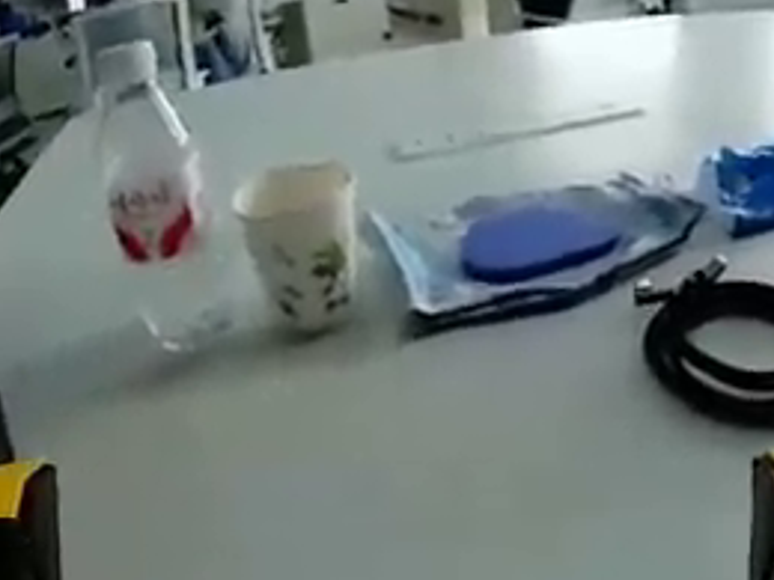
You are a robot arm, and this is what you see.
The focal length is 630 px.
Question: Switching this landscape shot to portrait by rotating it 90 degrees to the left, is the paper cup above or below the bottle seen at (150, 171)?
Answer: above

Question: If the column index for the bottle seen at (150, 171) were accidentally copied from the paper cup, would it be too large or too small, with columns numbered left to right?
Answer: too large

